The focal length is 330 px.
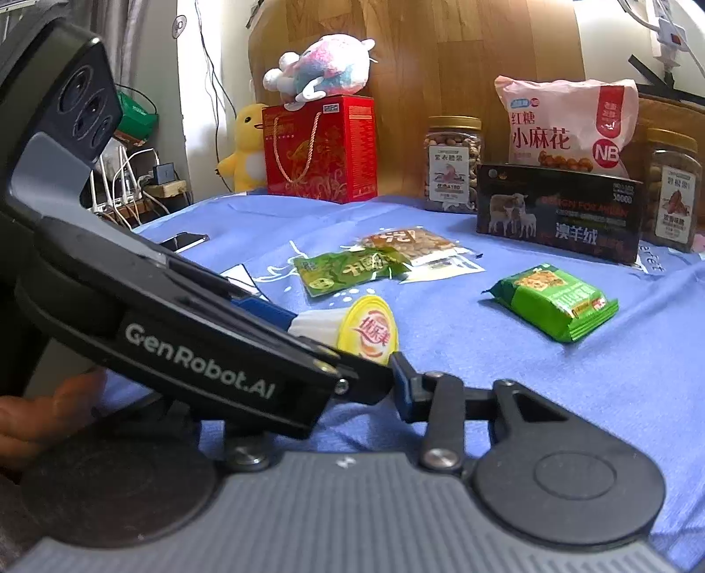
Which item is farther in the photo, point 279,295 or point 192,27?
point 192,27

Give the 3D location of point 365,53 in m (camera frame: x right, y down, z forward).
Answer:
(0.040, -0.434, 0.507)

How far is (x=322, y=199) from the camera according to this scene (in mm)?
595

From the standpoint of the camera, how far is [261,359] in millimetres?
70

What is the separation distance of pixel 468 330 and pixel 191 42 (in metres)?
0.997

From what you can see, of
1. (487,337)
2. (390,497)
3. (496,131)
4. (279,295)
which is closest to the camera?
(390,497)

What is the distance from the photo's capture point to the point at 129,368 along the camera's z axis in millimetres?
55

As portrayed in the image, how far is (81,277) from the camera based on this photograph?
0.048m

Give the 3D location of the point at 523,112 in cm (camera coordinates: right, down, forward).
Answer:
(27.3, -26.0, 39.5)

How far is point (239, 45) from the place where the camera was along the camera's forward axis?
27.78 inches

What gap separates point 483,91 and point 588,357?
50.2cm

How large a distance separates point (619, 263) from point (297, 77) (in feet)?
1.863

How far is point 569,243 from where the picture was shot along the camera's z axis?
29.8cm

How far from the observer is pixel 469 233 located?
0.371 metres

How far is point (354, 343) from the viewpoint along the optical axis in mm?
132

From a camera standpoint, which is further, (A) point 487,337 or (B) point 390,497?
(A) point 487,337

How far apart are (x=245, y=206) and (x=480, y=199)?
0.393 meters

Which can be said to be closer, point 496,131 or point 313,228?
point 313,228

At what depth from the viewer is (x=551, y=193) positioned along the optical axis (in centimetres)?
29.6

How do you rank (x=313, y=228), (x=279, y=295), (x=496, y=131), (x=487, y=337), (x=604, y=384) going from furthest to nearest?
(x=496, y=131), (x=313, y=228), (x=279, y=295), (x=487, y=337), (x=604, y=384)

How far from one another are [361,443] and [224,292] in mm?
95

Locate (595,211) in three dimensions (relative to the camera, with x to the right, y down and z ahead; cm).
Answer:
(26.3, -7.5, 26.4)

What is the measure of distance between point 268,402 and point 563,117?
1.680 ft
